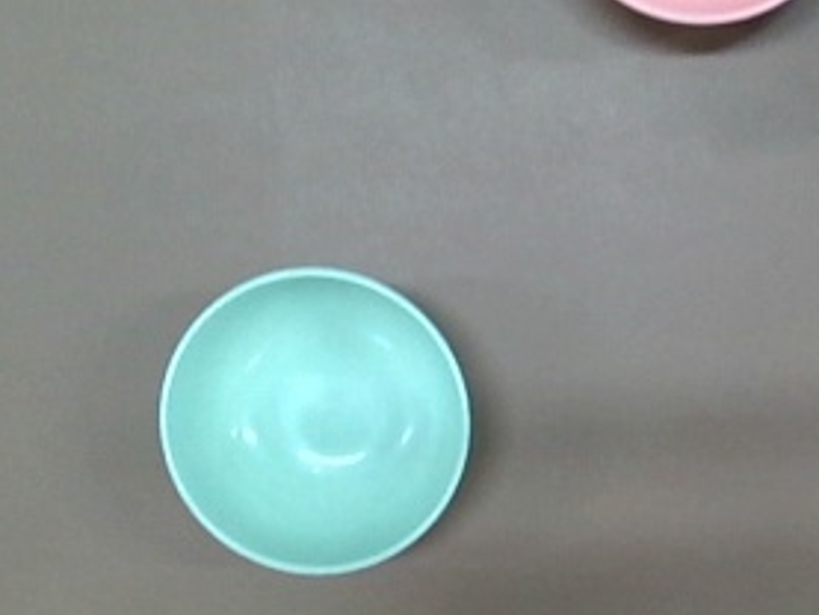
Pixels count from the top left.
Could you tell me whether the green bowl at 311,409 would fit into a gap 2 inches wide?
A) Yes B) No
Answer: B
